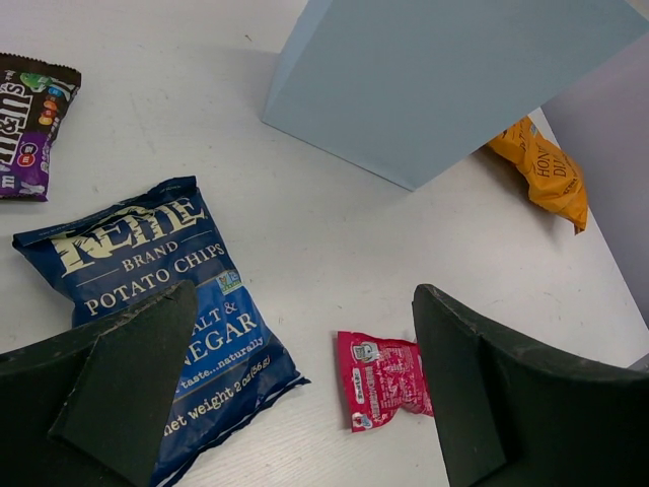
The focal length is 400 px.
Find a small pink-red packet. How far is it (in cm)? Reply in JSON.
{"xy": [383, 380], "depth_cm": 37.4}
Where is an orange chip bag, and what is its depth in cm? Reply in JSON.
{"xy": [555, 178], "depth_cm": 58.5}
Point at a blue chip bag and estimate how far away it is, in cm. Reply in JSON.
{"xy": [109, 259], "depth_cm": 27.4}
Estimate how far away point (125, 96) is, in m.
0.364
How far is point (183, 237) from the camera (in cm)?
30.5
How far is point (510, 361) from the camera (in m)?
0.074
